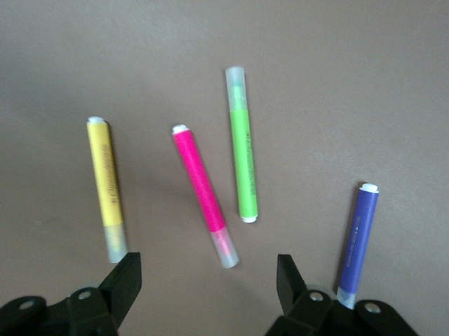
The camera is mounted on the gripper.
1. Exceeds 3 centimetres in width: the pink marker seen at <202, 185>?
Nope.
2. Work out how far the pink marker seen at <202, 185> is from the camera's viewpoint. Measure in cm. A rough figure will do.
Roughly 23 centimetres.
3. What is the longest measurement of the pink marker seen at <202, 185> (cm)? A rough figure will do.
Roughly 14 centimetres.
